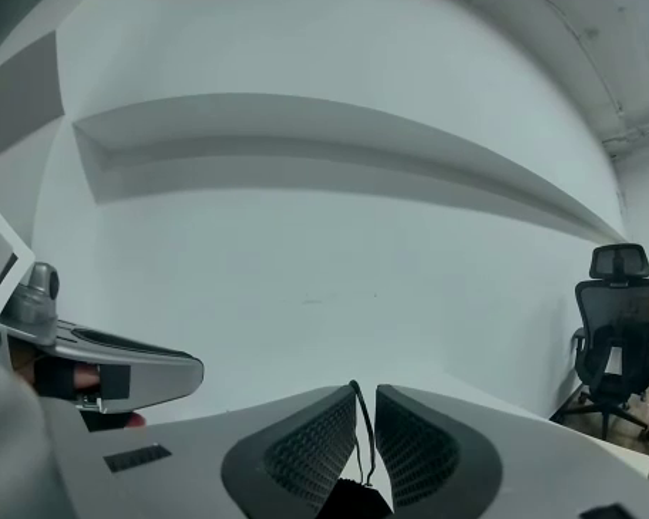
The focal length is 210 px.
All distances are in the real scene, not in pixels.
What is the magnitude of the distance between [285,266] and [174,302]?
0.879ft

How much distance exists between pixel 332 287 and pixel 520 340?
0.877 meters

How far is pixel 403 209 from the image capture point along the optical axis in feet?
1.930

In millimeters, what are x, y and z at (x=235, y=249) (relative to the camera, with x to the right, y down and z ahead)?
(-203, -24, 492)

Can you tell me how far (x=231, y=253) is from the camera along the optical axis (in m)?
0.489

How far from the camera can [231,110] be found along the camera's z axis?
418 mm

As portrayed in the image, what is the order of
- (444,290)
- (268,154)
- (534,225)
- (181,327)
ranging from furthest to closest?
(534,225)
(444,290)
(268,154)
(181,327)

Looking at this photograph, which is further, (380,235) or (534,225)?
(534,225)

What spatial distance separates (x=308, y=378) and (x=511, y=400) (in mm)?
949

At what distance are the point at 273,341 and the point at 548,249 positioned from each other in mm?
1344

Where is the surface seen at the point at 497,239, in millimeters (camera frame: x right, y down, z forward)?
(660, -92, 668)

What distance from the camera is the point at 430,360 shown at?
561mm

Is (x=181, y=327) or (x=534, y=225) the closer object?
(x=181, y=327)

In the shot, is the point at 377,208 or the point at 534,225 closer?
the point at 377,208

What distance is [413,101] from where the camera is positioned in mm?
455

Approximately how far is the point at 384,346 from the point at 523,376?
81.3 centimetres

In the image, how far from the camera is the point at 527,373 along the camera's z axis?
0.658 meters

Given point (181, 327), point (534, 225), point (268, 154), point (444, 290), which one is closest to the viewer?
point (181, 327)

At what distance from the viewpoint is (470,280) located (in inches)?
24.36

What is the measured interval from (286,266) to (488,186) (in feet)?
2.661

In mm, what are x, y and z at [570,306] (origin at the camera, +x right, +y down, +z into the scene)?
(1516, 267, 796)

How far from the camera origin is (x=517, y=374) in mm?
641

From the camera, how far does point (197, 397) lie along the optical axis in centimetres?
43.6
